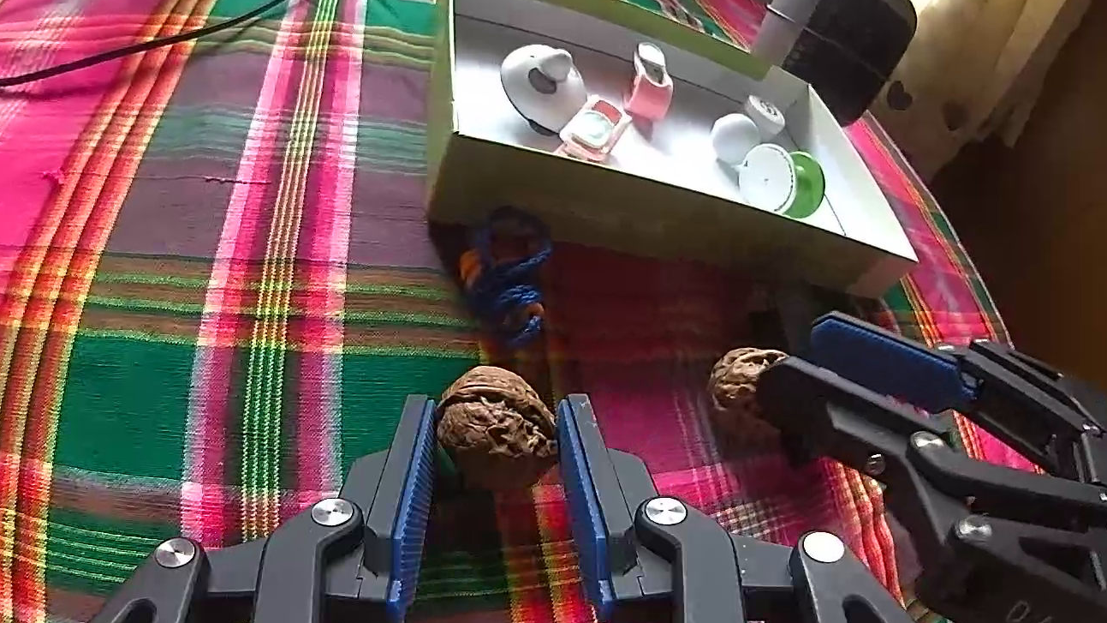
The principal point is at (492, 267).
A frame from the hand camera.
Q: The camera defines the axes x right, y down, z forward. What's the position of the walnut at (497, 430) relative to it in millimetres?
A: (0, 32, 106)
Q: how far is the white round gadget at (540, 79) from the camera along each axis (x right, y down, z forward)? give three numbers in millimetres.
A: (18, -77, 196)
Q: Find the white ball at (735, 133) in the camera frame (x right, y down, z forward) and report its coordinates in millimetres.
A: (117, -69, 231)
